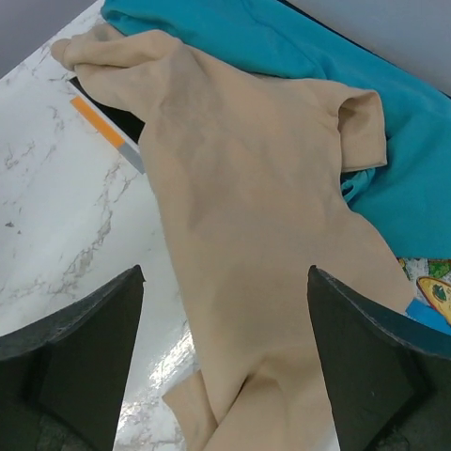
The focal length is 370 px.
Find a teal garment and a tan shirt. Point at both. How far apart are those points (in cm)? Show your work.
Teal garment: at (442, 202), depth ≈ 24.3 cm
Tan shirt: at (245, 152), depth ≈ 24.2 cm
Gap across the image ≈ 13.5 cm
Depth gap = 24.3 - 24.2 = 0.1 cm
Distance = √(gap across the image² + depth gap²) = √(13.5² + 0.1²) = 13.5 cm
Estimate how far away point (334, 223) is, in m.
0.239
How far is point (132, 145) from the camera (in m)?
0.333
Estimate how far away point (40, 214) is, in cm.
36.2
